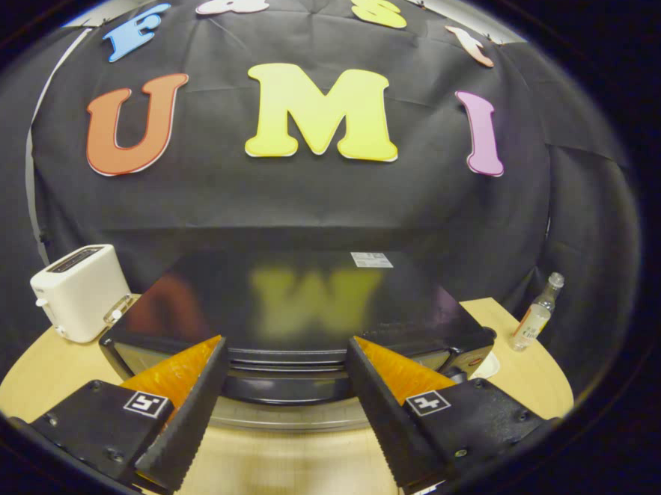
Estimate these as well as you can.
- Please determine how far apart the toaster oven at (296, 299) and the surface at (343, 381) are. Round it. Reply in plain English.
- Around 10 cm, point to point.
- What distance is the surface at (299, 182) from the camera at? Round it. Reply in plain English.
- 50 cm.
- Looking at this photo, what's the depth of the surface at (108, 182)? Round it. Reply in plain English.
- 38 cm, roughly.
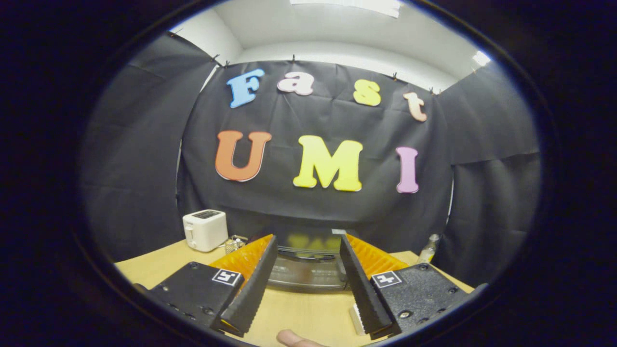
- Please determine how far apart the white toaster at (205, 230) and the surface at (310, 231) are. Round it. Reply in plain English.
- Around 40 cm, point to point.
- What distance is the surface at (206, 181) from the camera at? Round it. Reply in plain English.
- 72 cm.
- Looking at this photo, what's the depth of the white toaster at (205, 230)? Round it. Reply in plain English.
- 45 cm, roughly.
